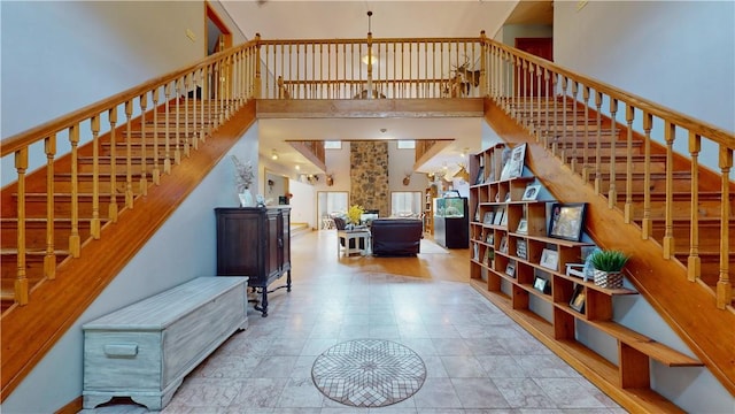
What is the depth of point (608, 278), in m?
1.894
